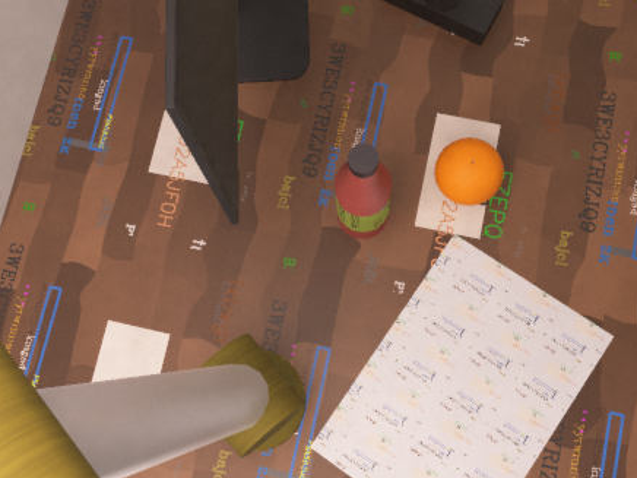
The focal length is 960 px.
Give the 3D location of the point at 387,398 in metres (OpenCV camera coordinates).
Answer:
(0.078, 0.180, 1.102)

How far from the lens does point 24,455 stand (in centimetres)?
44.7

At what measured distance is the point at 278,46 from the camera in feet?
3.893

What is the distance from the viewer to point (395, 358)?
1110mm

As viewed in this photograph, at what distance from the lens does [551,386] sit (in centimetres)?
109.7

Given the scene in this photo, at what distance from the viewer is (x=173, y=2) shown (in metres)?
0.713

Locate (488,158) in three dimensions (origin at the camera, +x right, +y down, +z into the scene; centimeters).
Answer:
(19.0, -9.0, 108.5)

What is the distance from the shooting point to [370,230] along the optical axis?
109.8cm

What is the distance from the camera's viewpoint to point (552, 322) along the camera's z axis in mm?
1112

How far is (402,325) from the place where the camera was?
1118mm

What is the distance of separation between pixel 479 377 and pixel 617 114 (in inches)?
13.99

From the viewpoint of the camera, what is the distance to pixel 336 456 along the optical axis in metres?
1.090

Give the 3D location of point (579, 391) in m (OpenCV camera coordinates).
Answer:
(0.290, 0.169, 1.095)
